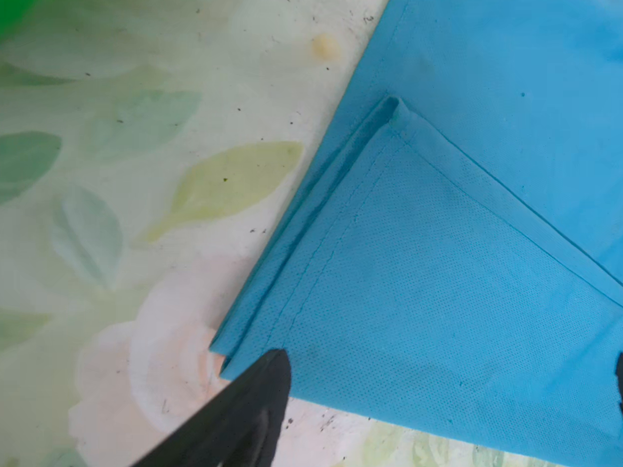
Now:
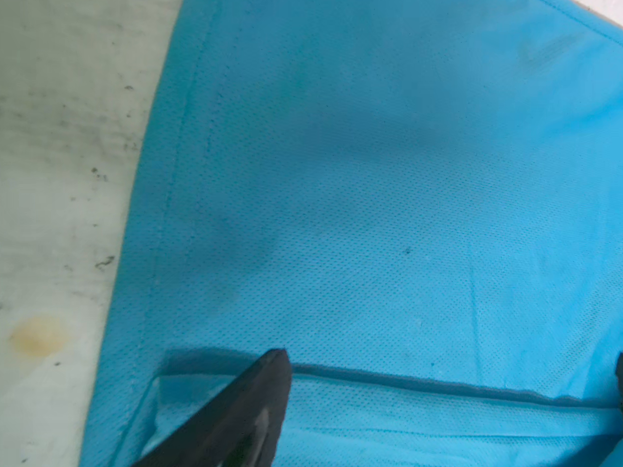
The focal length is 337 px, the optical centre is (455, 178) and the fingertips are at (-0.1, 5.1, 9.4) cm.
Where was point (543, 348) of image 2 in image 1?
[591, 217]
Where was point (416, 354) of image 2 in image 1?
[514, 173]
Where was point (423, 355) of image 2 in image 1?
[517, 176]
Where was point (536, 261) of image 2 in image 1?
[594, 145]
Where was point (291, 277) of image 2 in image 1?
[457, 78]
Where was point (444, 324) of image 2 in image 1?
[533, 161]
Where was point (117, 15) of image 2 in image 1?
out of view
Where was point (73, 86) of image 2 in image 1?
out of view
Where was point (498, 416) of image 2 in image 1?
[563, 247]
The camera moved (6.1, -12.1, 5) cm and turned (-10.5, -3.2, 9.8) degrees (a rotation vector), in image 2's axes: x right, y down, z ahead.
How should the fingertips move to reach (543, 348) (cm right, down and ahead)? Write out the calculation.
Same point in image 1: (591, 217)
Lens distortion: small
With the camera's turn undone = (591, 217) rotated by (10.5, 3.2, -9.8) degrees = (613, 130)
Disparity in y = 130 - 348 = -218 px
Pixels from centre = 130 - 178 = -48 px
Depth = (focal length * move down - pixels from centre * move ahead) / disparity = (337 * (-12.1) - (-48) * 5) / (-218) = (-4077.7 - (-240)) / (-218) = -3837.7 / (-218) = 17.6 cm
Right of the camera ≈ 4.6 cm
Down from the camera ≈ 8.3 cm
Offset = (right, down, depth) - fingertips = (4.6, 8.3, 17.6) - (-0.1, 5.1, 9.4) = (4.7, 3.2, 8.2) cm
If I closed now, would that point be between the fingertips? no
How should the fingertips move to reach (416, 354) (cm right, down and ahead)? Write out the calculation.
Same point in image 1: (514, 173)
Lens distortion: small
With the camera's turn undone = (514, 173) rotated by (10.5, 3.2, -9.8) degrees = (528, 98)
Disparity in y = 98 - 354 = -256 px
Pixels from centre = 98 - 178 = -80 px
Depth = (focal length * move down - pixels from centre * move ahead) / disparity = (337 * (-12.1) - (-80) * 5) / (-256) = (-4077.7 - (-400)) / (-256) = -3677.7 / (-256) = 14.4 cm
Right of the camera ≈ -1.7 cm
Down from the camera ≈ 7.1 cm
Offset = (right, down, depth) - fingertips = (-1.7, 7.1, 14.4) - (-0.1, 5.1, 9.4) = (-1.6, 2.0, 5.0) cm
If I closed now, would that point be between the fingertips? no
